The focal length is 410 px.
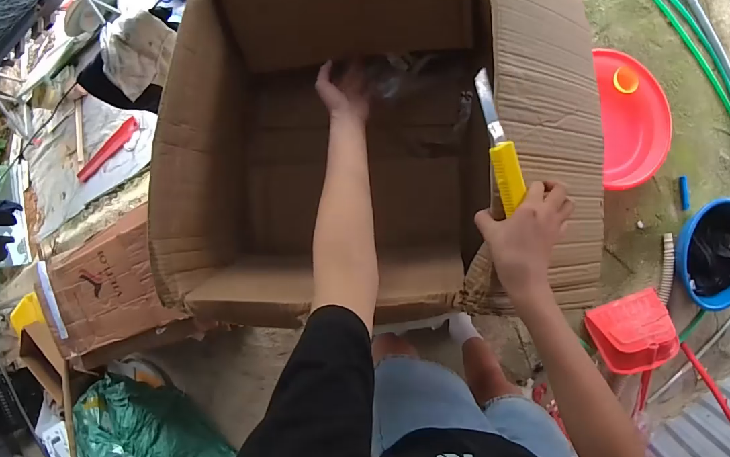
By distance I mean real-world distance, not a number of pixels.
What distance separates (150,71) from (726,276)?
1930 millimetres

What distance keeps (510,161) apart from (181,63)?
47.5 cm

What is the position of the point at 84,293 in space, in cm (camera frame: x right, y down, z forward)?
(-95.6, 24.9, 115.9)

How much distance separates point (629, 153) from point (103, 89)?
1615 mm

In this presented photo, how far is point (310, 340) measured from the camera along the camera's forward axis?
12.42 inches

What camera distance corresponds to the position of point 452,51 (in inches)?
24.76

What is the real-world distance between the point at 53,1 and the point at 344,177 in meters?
1.618

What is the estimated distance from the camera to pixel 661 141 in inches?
43.82

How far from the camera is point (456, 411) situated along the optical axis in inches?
23.61

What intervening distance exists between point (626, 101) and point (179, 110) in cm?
133.1

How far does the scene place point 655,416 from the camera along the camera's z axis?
118.7 centimetres

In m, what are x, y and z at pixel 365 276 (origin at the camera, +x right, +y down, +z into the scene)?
(0.000, 0.047, 0.404)

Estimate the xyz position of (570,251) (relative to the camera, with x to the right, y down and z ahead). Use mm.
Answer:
(262, 35, 485)

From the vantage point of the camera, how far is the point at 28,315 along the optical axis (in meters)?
1.437

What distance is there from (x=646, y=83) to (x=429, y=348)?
3.718 feet

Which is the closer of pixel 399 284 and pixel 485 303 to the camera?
pixel 485 303

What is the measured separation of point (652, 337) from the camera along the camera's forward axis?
3.290 feet

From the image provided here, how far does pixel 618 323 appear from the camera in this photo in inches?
44.54

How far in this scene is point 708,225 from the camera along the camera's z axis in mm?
1114
